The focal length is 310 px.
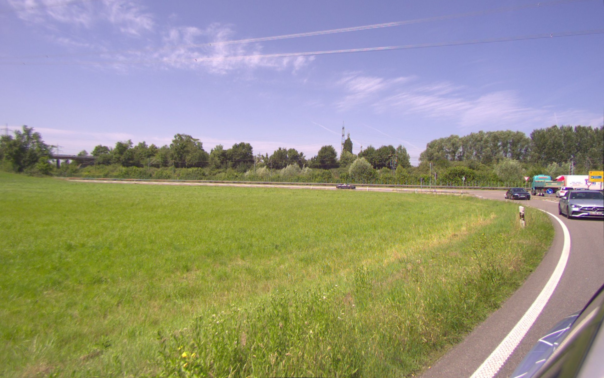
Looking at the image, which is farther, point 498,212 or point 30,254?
point 498,212

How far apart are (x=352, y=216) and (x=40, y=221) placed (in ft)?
55.4

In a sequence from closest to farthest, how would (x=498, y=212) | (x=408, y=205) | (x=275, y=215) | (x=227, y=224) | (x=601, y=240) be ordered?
(x=601, y=240) → (x=227, y=224) → (x=275, y=215) → (x=498, y=212) → (x=408, y=205)

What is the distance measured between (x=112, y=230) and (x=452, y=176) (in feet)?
254

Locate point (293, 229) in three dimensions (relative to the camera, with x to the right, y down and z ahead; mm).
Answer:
(-248, 2095, 15453)

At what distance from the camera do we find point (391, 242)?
491 inches

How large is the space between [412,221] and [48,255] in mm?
17159

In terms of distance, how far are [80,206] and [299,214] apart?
16627mm

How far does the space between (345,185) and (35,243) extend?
6341cm

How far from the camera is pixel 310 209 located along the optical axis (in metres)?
24.5

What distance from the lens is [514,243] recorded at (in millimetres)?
7645

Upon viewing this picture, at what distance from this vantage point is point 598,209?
15.0m

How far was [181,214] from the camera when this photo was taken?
20056mm

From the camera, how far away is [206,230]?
14.0 metres

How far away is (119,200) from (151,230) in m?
16.6

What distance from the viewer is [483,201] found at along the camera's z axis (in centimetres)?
3326

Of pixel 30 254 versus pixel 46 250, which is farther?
pixel 46 250

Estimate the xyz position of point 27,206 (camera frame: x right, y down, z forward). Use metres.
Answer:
(-19.72, 1.50, 22.75)

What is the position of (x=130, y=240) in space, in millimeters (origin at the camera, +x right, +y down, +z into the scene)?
(-6365, 2019, 11884)

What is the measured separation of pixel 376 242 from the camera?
12.4 metres

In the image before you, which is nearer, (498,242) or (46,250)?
(498,242)

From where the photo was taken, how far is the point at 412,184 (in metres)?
76.7

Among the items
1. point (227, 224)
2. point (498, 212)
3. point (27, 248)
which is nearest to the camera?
point (27, 248)
